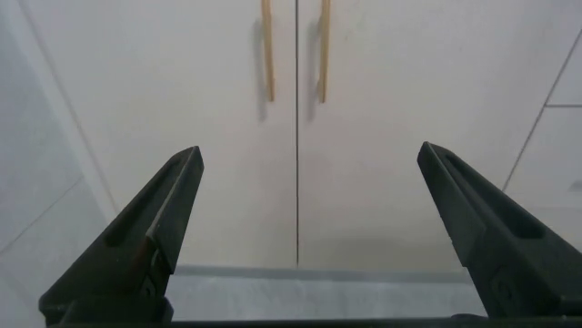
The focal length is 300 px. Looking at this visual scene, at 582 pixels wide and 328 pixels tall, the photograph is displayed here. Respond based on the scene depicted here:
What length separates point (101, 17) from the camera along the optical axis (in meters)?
0.430

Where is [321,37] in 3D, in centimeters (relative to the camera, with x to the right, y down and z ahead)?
(4.2, -17.7, 40.7)

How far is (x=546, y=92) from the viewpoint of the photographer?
0.462 m

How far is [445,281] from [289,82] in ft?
2.391

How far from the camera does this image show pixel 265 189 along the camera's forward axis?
602 millimetres

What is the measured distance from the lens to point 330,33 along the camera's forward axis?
42.7cm

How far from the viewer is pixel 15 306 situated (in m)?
0.467

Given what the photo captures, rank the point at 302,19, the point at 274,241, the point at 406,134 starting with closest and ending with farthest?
1. the point at 302,19
2. the point at 406,134
3. the point at 274,241

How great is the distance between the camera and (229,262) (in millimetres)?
748

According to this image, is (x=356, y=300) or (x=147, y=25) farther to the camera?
(x=356, y=300)

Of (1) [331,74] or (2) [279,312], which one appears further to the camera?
(2) [279,312]

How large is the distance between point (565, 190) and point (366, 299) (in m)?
0.514

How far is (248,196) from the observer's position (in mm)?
616

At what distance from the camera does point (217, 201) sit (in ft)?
2.066

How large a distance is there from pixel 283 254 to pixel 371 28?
52.7cm

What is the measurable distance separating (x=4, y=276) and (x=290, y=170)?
0.483 metres

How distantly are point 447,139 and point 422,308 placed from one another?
50.6cm

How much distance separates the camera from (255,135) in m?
0.531

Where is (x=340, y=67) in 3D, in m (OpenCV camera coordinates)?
(0.076, -0.152, 0.455)

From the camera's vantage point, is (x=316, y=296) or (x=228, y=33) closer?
(x=228, y=33)

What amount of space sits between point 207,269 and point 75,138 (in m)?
0.484

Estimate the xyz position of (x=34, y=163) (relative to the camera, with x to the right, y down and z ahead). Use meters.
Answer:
(-0.432, -0.006, 0.491)

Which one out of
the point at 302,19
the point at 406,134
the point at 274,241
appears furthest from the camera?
the point at 274,241
